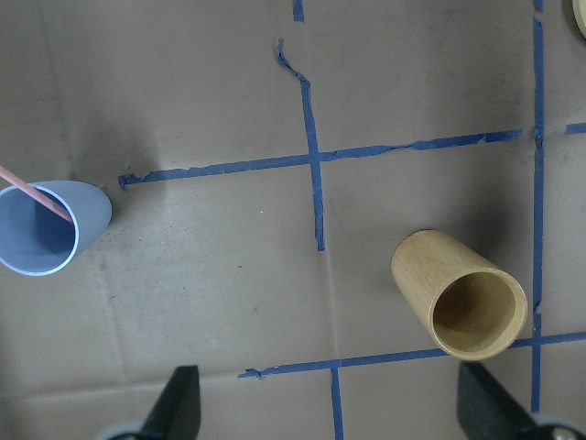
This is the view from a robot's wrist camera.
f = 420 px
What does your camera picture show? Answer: It shows a tan cup and a light blue cup with a pink stick in it, on a grey surface marked with blue tape lines.
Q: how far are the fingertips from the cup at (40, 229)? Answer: Around 35.9 cm
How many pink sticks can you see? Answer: Just one.
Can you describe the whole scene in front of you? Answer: I'm looking down at a grey surface with strips of blue tape laid out in a rough grid. A light blue cup with a pink stick in it is on the left, and a tan cup is towards the lower right. Dark, blurry parts of what looks like my gripper show along the bottom edge, and part of a pale round object peeks in at the top right corner.
